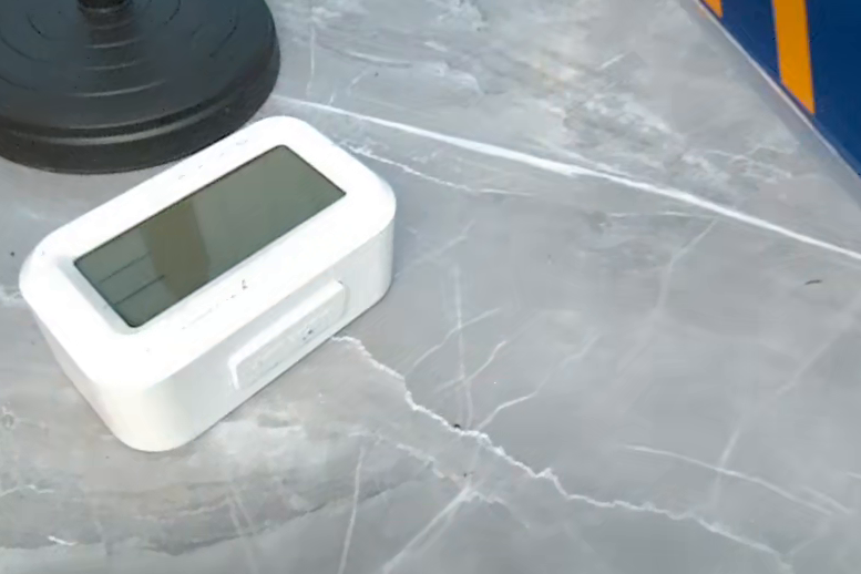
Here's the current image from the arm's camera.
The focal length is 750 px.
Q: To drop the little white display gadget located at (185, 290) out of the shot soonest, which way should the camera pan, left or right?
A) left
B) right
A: B
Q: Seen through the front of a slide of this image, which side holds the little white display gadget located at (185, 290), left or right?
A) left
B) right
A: A
